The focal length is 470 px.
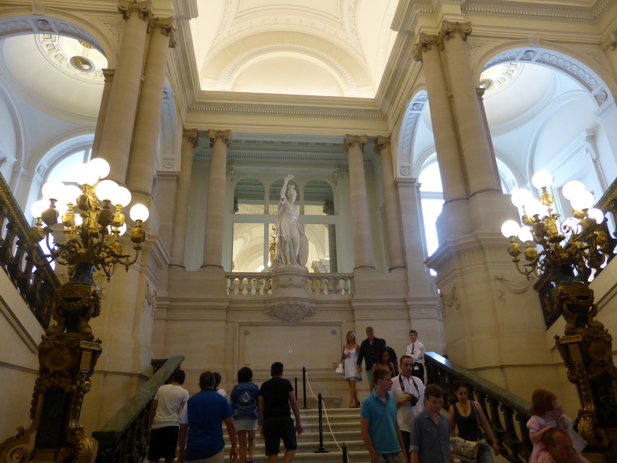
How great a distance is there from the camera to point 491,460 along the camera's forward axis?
429 centimetres

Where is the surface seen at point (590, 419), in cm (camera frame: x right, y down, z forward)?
(294, 196, 491)

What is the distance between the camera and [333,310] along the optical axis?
1384 cm

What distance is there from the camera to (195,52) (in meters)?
16.2

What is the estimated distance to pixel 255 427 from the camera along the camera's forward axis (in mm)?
5535

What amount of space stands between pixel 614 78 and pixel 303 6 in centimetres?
1085

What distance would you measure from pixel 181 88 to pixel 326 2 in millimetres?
6817

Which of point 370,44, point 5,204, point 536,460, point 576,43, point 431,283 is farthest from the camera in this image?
point 370,44

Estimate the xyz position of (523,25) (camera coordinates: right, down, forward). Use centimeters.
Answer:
(540, -517, 1185)

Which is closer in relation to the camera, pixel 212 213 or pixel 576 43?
pixel 576 43

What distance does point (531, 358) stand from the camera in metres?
7.53

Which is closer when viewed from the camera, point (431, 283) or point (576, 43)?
point (576, 43)

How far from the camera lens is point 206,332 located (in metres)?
12.9

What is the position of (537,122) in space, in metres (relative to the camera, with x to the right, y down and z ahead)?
(8.89, -4.25, 18.34)

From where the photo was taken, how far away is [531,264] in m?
5.97

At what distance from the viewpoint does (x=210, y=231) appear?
47.1 feet

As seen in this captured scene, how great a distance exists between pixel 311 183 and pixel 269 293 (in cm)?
663

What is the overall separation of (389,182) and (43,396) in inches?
525

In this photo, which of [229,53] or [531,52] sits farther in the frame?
[229,53]

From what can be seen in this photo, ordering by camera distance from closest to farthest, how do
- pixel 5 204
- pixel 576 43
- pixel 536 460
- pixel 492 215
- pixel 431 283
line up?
pixel 536 460 → pixel 5 204 → pixel 492 215 → pixel 576 43 → pixel 431 283

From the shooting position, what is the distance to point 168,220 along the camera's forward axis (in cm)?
1420

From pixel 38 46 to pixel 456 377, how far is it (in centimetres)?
1638

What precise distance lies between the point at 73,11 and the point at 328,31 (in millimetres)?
9833
